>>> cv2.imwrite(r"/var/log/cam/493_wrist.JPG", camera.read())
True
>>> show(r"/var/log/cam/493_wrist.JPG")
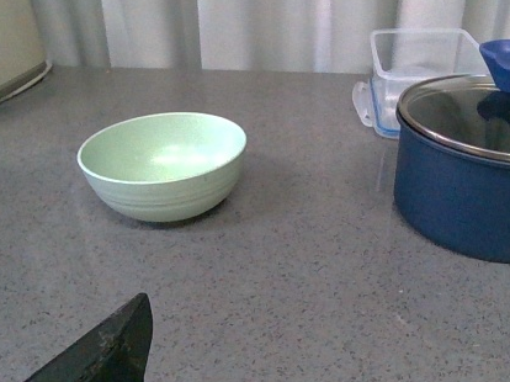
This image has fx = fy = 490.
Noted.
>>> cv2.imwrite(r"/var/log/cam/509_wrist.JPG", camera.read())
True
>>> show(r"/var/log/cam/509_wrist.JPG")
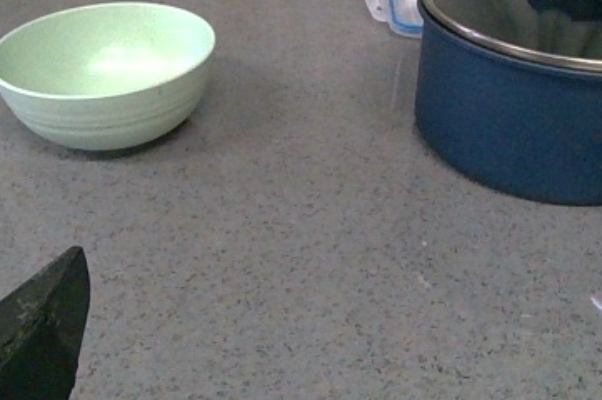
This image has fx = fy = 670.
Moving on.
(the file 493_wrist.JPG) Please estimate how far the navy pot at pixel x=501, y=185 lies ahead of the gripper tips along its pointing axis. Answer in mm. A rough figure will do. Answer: 208 millimeters.
